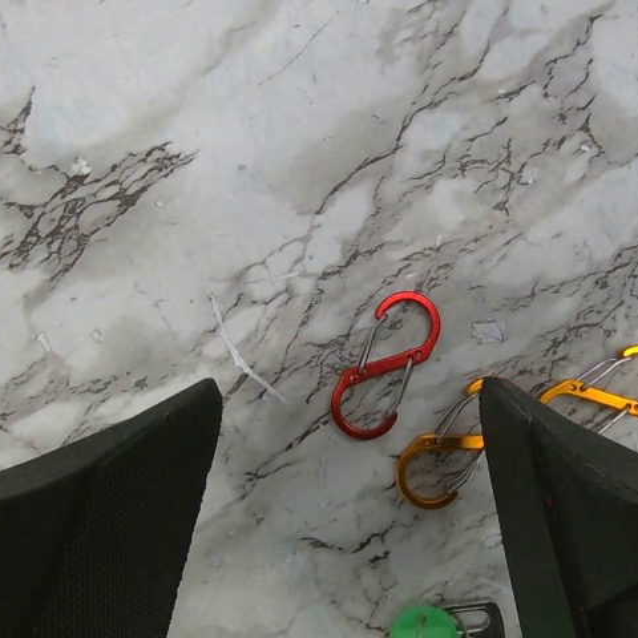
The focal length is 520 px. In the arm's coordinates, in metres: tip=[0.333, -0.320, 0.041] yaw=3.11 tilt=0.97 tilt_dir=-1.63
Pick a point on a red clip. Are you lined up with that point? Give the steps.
Red clip: at (366, 371)
Going straight down, the gripper lands at: (350, 389)
Offset right in the picture ≈ 0.005 m
Offset up in the picture ≈ 0.005 m
Picture right, in the arm's axes = (cos(yaw), sin(yaw)) = (cos(3.11), sin(3.11)) = (-1.000, 0.032)
Picture up, in the arm's axes = (-sin(yaw), cos(yaw)) = (-0.032, -1.000)
Move = offset right × picture right + offset up × picture up = 0.005 × (-1.000, 0.032) + 0.005 × (-0.032, -1.000) = (-0.005, -0.005) m
New position = tip + move = (0.333, -0.320) + (-0.005, -0.005) = (0.328, -0.325) m
Distance to move = √((-0.005)² + (-0.005)²) = 0.007 m
Lined up (within 0.02 m)? 0.007 < 0.02, so yes
